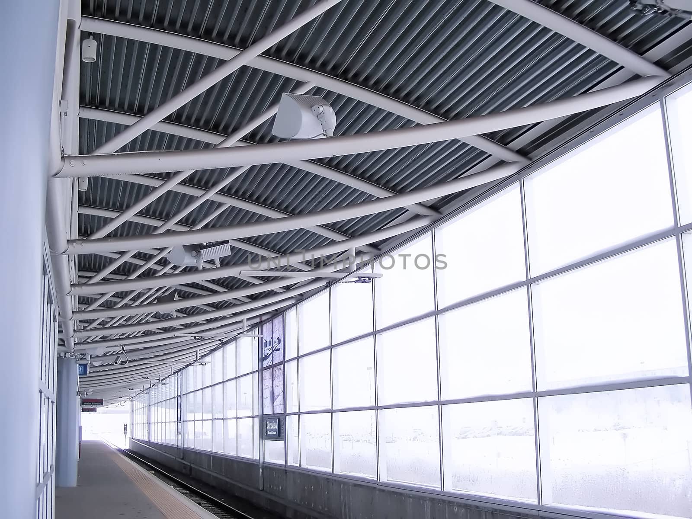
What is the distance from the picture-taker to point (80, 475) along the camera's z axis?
30891 millimetres

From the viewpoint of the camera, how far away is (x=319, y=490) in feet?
67.8

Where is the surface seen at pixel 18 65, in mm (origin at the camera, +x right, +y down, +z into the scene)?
(-908, -537, 1823)

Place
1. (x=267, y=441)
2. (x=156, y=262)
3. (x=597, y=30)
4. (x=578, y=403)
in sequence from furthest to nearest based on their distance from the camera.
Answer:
(x=267, y=441)
(x=156, y=262)
(x=578, y=403)
(x=597, y=30)

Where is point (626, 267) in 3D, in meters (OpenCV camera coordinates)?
(4.17, 0.13, 9.79)

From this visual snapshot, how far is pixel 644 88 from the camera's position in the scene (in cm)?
893

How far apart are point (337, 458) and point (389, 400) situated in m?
4.08

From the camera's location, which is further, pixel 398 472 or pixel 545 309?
pixel 398 472

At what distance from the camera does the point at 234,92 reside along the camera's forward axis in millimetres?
10703

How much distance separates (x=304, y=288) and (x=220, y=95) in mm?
11787

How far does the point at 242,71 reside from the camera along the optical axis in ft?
33.2

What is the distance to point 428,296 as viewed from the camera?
15.2 meters

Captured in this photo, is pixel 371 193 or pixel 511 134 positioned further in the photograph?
pixel 371 193

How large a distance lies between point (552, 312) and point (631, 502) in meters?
3.21

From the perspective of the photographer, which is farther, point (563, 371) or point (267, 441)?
point (267, 441)

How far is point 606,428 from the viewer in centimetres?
988

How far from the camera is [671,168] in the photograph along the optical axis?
28.5ft

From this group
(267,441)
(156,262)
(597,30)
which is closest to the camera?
(597,30)

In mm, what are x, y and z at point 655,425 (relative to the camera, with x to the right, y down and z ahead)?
(4239, 2275, 9016)

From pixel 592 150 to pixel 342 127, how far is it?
4.33 meters

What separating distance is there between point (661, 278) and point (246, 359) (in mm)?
25736

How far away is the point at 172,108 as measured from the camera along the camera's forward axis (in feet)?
28.7

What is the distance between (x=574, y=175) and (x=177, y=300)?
46.7 ft
